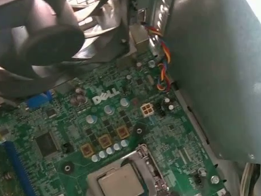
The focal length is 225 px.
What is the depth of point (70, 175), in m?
0.209
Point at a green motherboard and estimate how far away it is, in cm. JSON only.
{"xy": [117, 113], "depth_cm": 22.4}
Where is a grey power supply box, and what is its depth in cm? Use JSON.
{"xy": [258, 56], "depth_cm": 10.6}
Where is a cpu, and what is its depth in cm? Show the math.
Position in the image: (121, 188)
Endpoints: (104, 195), (138, 178)
Apparent size = √((138 - 104)² + (195 - 178)²) = 38 px
Physical size ≈ 3.4 cm
Depth = focal length × physical size / apparent size = 225 × 3.4 / 38 = 20.1 cm
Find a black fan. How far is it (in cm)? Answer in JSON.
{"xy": [37, 33], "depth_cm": 11.2}
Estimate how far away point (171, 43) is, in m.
0.203
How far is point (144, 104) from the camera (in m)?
0.221
